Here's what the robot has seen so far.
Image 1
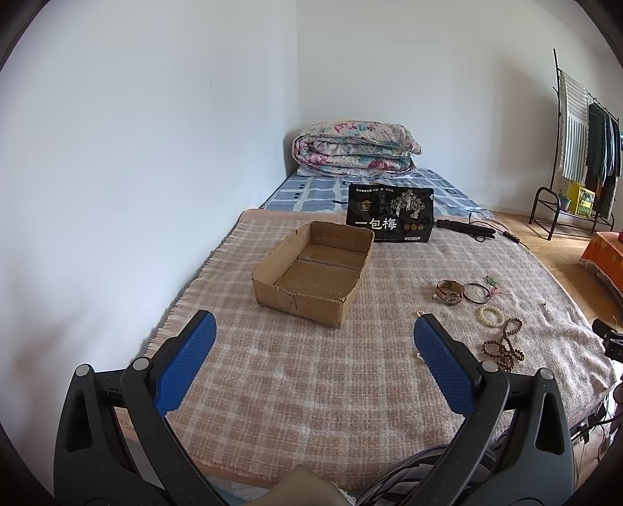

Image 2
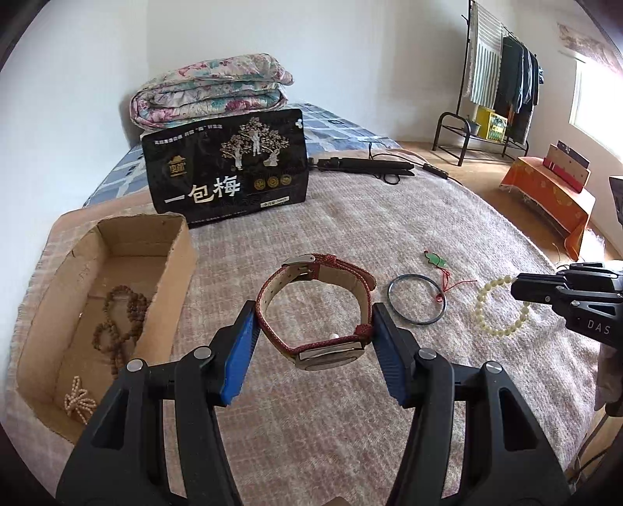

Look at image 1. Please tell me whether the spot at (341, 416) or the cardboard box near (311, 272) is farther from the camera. cardboard box near (311, 272)
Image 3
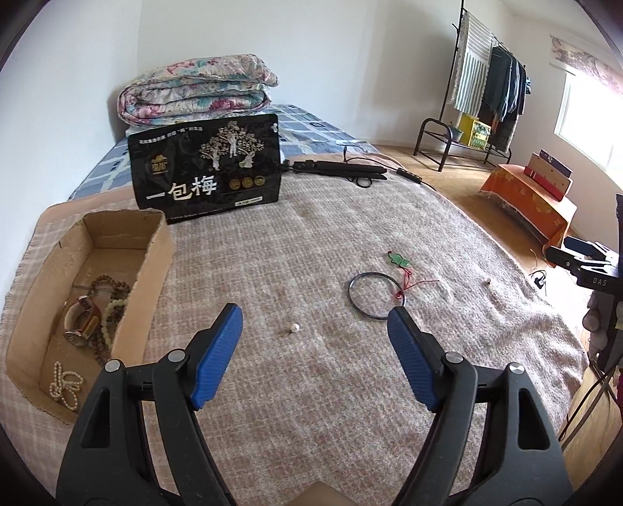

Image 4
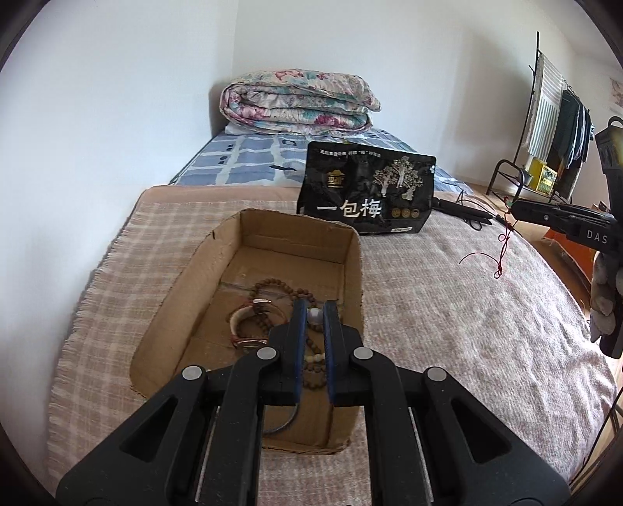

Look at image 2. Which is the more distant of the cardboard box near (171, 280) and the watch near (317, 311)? watch
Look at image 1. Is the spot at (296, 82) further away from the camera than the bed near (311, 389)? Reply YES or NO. YES
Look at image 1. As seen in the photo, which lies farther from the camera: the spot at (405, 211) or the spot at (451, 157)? spot at (451, 157)
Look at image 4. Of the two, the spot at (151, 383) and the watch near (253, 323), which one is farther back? watch near (253, 323)
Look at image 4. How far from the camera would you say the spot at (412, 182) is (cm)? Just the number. 38.4
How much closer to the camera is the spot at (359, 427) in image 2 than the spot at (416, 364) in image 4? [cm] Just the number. 7.5
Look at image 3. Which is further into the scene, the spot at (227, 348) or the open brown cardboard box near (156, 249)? open brown cardboard box near (156, 249)
